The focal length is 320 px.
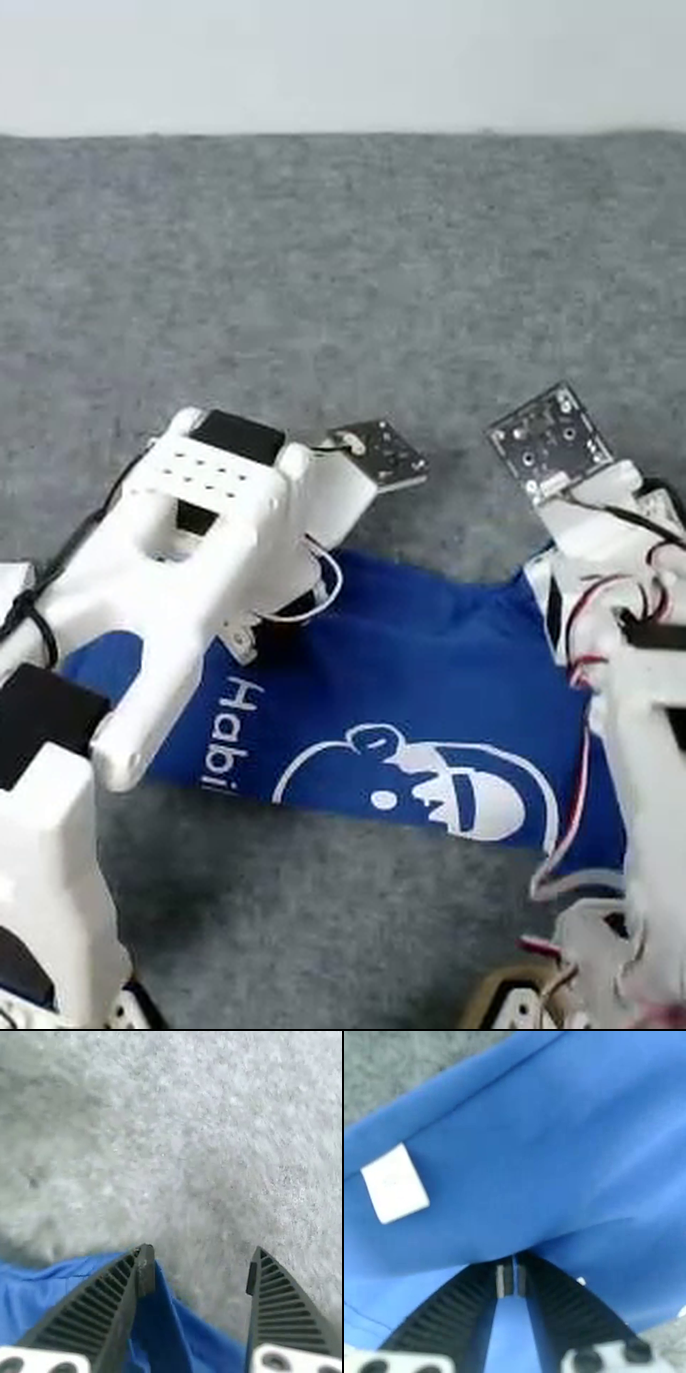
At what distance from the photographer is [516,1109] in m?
0.09

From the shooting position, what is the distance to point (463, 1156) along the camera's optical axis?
0.10 m

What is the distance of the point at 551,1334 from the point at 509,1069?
72 millimetres

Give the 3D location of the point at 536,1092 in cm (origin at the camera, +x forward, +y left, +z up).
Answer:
(9.3, -0.6, 3.1)

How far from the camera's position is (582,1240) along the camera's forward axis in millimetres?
119

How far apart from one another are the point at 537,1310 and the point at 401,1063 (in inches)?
3.19

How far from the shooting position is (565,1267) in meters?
0.12

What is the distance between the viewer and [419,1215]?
0.11m

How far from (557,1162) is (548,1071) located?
2.7 centimetres

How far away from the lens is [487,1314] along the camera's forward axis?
0.10 meters

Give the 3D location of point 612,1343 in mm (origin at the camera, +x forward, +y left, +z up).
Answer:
(79, -24, -35)

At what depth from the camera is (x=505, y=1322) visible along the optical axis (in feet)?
0.43

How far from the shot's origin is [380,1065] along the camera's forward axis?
0.09 metres

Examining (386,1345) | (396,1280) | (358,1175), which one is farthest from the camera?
(396,1280)

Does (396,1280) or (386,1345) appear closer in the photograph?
(386,1345)

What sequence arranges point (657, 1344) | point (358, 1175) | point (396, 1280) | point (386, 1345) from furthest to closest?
point (657, 1344), point (396, 1280), point (358, 1175), point (386, 1345)

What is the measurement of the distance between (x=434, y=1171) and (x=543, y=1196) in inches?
1.42

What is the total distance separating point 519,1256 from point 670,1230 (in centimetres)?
5.6

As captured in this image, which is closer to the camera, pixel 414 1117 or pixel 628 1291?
pixel 414 1117

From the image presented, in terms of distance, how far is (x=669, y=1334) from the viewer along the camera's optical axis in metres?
0.17

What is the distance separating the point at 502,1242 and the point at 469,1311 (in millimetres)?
29

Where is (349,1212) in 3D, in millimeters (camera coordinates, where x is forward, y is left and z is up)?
(107, 53, -3)

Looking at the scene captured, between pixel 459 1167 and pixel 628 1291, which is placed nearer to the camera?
pixel 459 1167
